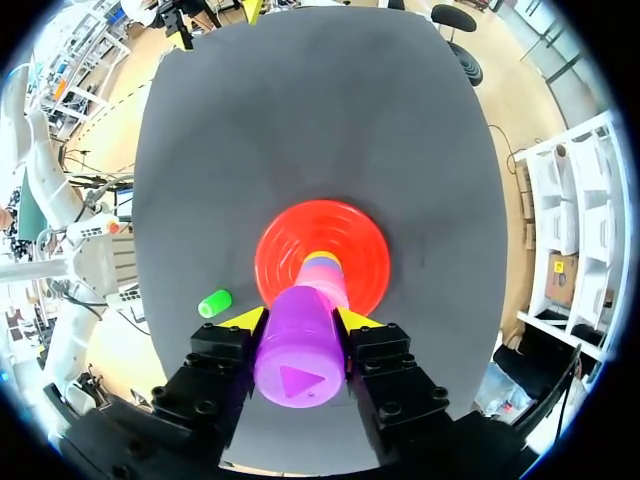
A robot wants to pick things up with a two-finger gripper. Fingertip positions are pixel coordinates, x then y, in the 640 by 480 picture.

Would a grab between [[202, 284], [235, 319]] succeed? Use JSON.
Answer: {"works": true}

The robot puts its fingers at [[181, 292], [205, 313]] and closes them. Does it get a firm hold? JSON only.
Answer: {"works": false, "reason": "misses"}

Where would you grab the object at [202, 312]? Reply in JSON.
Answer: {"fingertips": [[209, 288], [226, 316]]}

